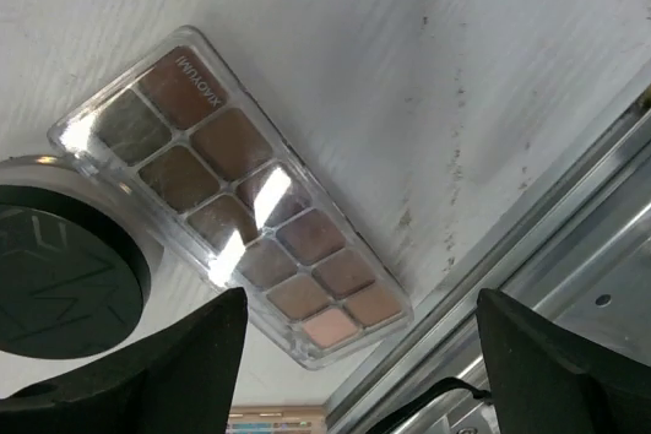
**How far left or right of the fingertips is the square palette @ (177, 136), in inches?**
Left 2.1 inches

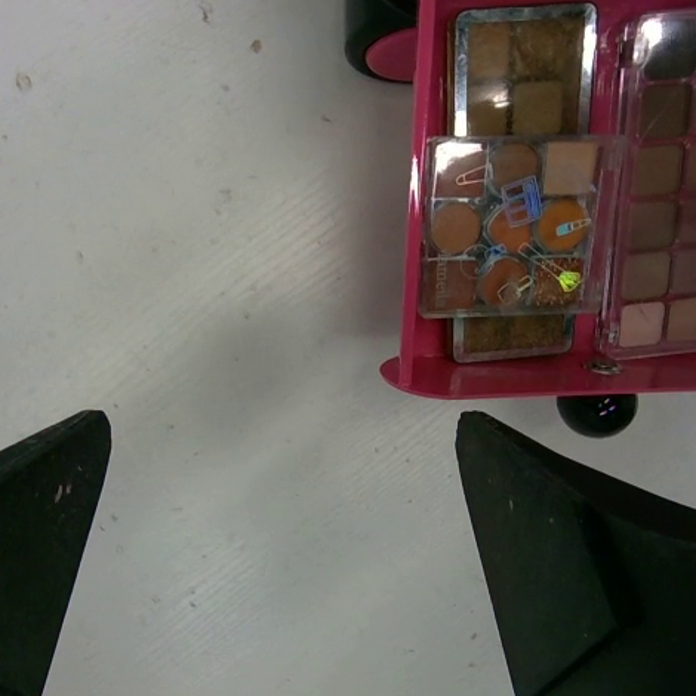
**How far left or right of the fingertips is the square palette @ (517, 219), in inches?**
Right 3.3 inches

